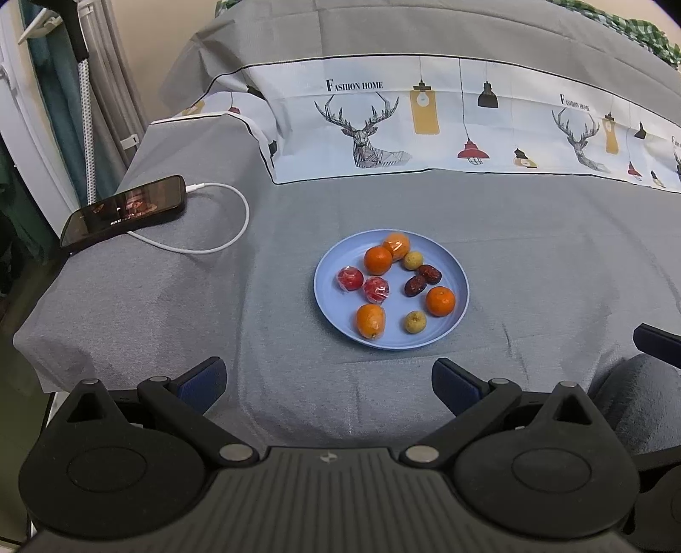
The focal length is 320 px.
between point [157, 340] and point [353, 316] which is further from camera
point [353, 316]
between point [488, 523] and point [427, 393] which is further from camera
point [427, 393]
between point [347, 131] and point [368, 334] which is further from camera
point [347, 131]
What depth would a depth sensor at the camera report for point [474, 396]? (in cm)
9.5cm
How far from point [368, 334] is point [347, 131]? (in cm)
48.7cm
